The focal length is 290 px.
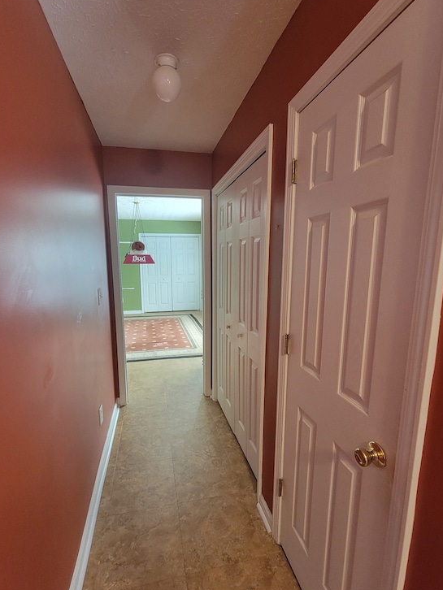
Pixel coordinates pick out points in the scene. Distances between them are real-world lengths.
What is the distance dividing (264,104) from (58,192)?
3.69 ft

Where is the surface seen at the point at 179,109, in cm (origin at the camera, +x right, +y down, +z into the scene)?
(-28, -122, 201)

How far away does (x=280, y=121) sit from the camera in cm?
141

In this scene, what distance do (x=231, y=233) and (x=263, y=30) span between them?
1.21 meters

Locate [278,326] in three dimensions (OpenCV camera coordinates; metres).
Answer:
(0.29, 0.16, 1.46)

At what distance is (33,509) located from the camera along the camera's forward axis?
0.92 metres

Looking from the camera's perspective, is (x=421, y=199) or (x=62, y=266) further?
(x=62, y=266)

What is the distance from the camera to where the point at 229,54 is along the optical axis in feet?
4.88

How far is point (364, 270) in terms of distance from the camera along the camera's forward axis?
2.79 ft

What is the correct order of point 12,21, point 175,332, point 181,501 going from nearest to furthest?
1. point 12,21
2. point 181,501
3. point 175,332

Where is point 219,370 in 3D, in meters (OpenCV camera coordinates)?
(-0.01, 0.77, 2.90)

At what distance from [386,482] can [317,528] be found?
54 centimetres

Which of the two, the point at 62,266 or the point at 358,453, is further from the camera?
the point at 62,266

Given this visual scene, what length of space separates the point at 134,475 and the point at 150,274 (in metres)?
5.84

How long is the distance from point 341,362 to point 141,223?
692cm

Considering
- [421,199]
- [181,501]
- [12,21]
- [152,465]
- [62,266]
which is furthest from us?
[152,465]

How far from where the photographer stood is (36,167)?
3.61 feet

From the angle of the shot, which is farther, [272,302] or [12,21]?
[272,302]

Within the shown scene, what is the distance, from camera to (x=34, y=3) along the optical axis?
1.15 m

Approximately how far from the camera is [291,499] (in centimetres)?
132

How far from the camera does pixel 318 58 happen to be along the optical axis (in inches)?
42.9

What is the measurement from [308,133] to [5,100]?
997 millimetres

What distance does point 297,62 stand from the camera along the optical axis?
124cm
